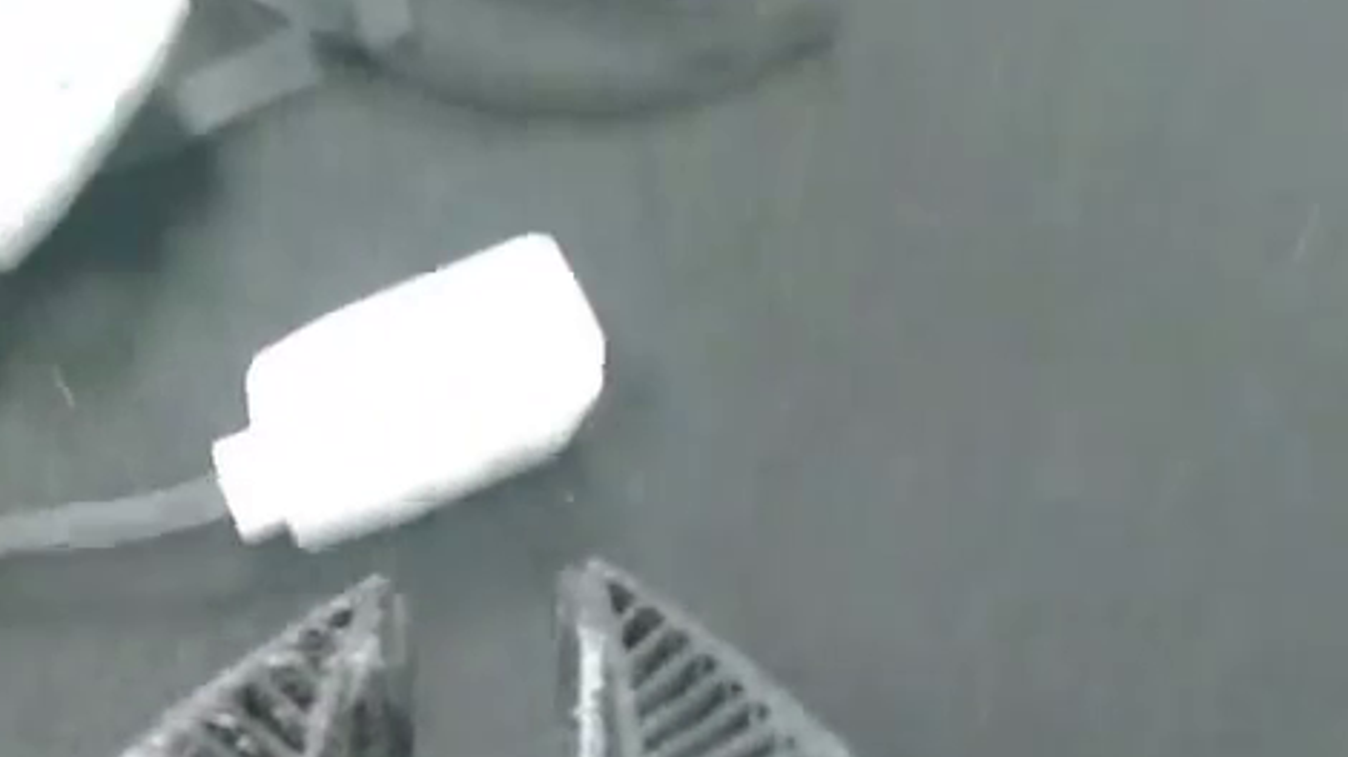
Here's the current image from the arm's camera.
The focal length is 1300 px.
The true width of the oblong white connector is 0.032 metres.
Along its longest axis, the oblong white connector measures 0.059 metres.
